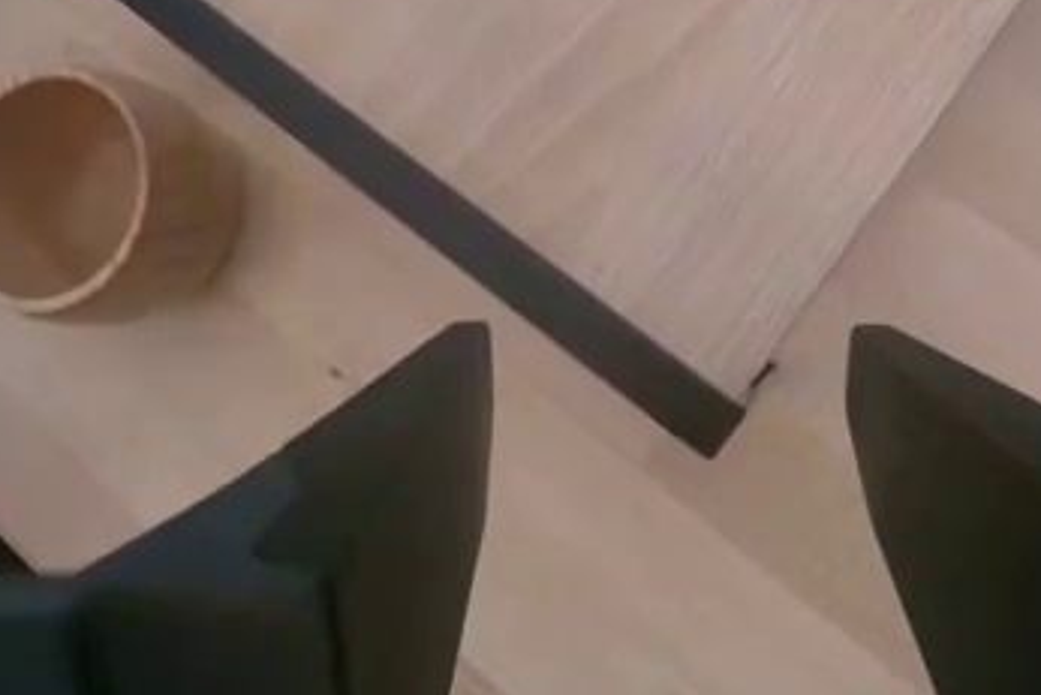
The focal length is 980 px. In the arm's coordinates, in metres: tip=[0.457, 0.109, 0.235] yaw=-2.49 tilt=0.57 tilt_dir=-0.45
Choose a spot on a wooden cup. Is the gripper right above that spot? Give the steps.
Wooden cup: at (46, 194)
Where the gripper would land: (774, 364)
Offset right in the picture ≈ -0.293 m
Offset up in the picture ≈ 0.063 m
Picture right, in the arm's axes = (cos(yaw), sin(yaw)) = (cos(-2.49), sin(-2.49)) = (-0.795, -0.606)
Picture up, in the arm's axes = (-sin(yaw), cos(yaw)) = (0.606, -0.795)
Move = offset right × picture right + offset up × picture up = -0.293 × (-0.795, -0.606) + 0.063 × (0.606, -0.795) = (0.271, 0.127) m
Goal = tip + move = (0.457, 0.109) + (0.271, 0.127) = (0.728, 0.236) m
Length of the move = √(0.271² + 0.127²) = 0.299 m
Lined up (within 0.02 m)? 0.299 ≥ 0.02, so no
